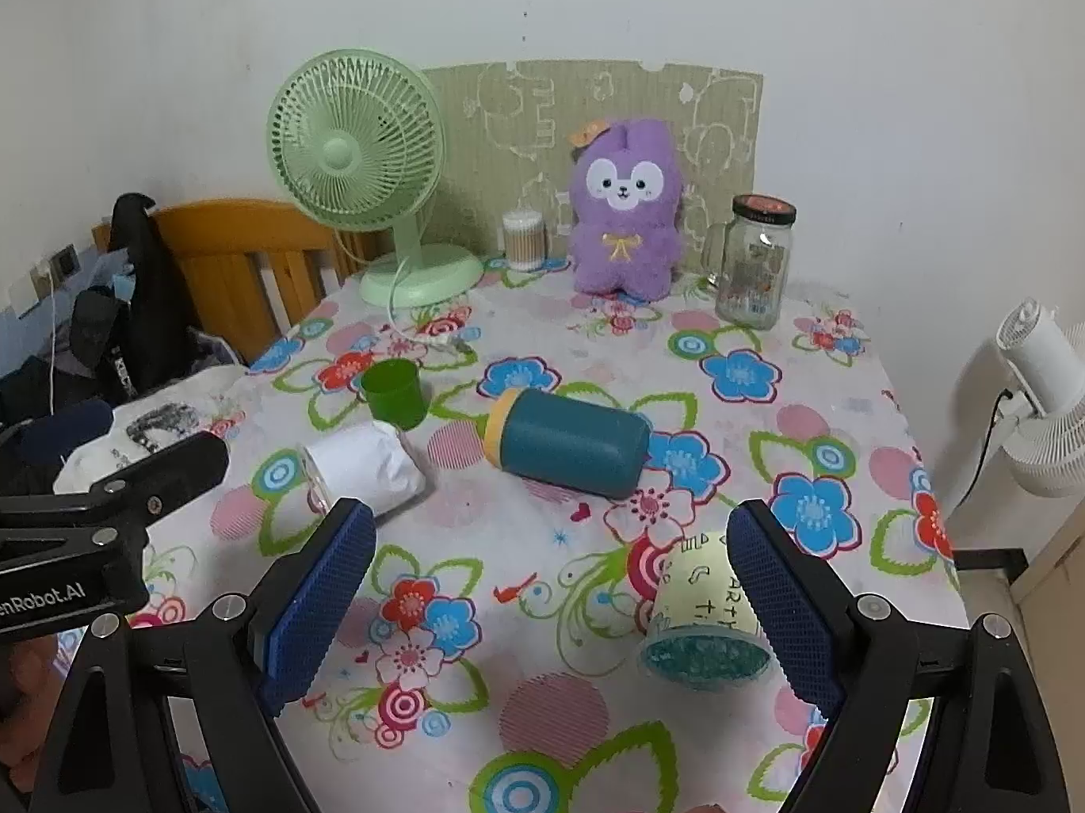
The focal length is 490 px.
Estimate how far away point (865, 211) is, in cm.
53.6
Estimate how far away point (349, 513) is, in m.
0.102
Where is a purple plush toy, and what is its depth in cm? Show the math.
Location: (626, 182)
Edges: (574, 209), (677, 209)
Span in the image = 677 - 574 = 103 px
Physical span: about 12.3 cm
Depth = focal length * physical span / span in the image = 490 * 12.3 / 103 = 58.5 cm
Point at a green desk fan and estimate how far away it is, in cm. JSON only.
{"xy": [353, 121], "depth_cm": 42.2}
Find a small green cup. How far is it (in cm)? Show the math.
Location: (393, 390)
Edges: (367, 402), (421, 388)
Span in the image = sqrt((421 - 367)^2 + (402 - 388)^2) = 56 px
Physical span: about 4.7 cm
Depth = focal length * physical span / span in the image = 490 * 4.7 / 56 = 41.1 cm
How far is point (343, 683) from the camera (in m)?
0.229
